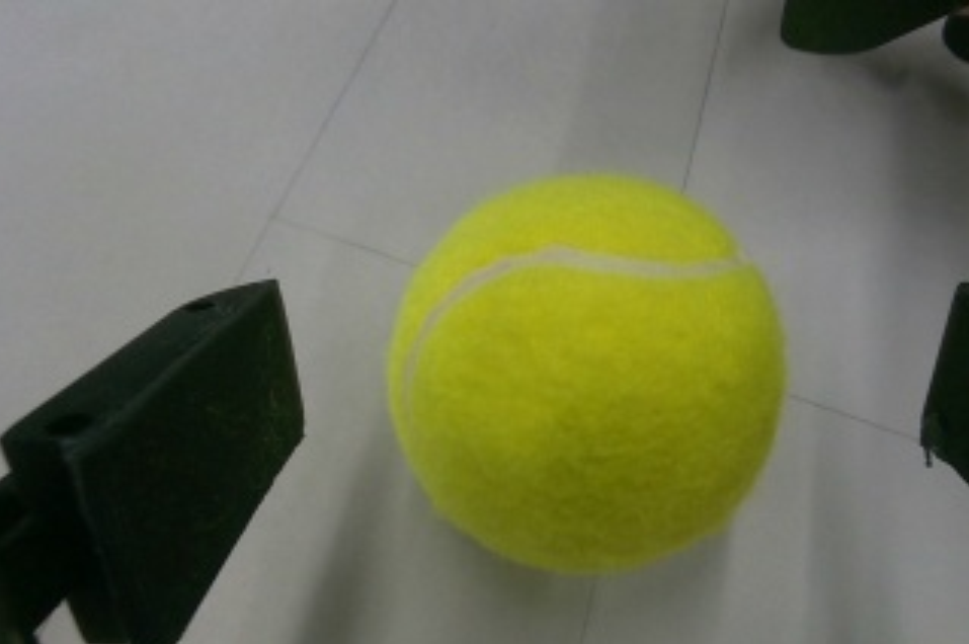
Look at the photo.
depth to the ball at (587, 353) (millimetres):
84
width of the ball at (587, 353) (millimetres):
59
